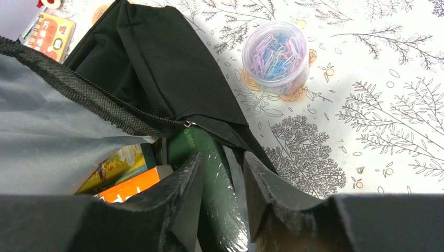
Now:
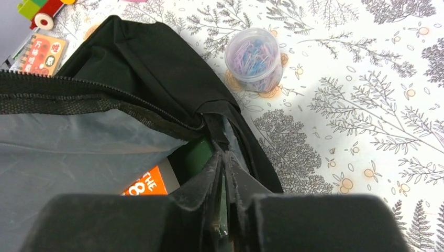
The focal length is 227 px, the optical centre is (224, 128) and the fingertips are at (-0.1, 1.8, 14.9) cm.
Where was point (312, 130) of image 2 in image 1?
[339, 143]
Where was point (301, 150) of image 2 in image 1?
[324, 166]
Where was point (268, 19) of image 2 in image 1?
[296, 5]
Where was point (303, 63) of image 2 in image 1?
[335, 62]
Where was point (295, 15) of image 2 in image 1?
[330, 1]
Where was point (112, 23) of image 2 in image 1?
[119, 6]
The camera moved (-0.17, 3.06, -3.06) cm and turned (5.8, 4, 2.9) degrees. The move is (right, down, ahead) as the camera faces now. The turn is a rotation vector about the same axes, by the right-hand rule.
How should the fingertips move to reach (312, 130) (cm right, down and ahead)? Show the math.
Same point in image 1: (339, 143)
Lens distortion: small
Without the rotation = (339, 143) rotated by (-5.8, -4, -2.9) degrees = (322, 160)
Parallax in y = 160 - 130 = 30 px
Pixels from centre = 160 - 128 = 32 px
Depth = (focal length · move down - pixels from centre · move ahead) / parallax = (227 · 3.06 - 32 · (-3.06)) / 30 = (694.62 - (-97.92)) / 30 = 792.54 / 30 = 26.4 cm
Right of the camera ≈ 10.4 cm
Down from the camera ≈ 0.2 cm
Offset = (right, down, depth) - fingertips = (10.4, 0.2, 26.4) - (-0.1, 1.8, 14.9) = (10.5, -1.6, 11.5) cm
Between the fingers? no
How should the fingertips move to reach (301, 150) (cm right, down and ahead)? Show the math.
Same point in image 1: (324, 166)
Lens distortion: small
Without the rotation = (324, 166) rotated by (-5.8, -4, -2.9) degrees = (310, 184)
Parallax in y = 184 - 150 = 34 px
Pixels from centre = 184 - 128 = 56 px
Depth = (focal length · move down - pixels from centre · move ahead) / parallax = (227 · 3.06 - 56 · (-3.06)) / 34 = (694.62 - (-171.36)) / 34 = 865.98 / 34 = 25.5 cm
Right of the camera ≈ 8.8 cm
Down from the camera ≈ 2.5 cm
Offset = (right, down, depth) - fingertips = (8.8, 2.5, 25.5) - (-0.1, 1.8, 14.9) = (8.9, 0.7, 10.6) cm
Between the fingers? no
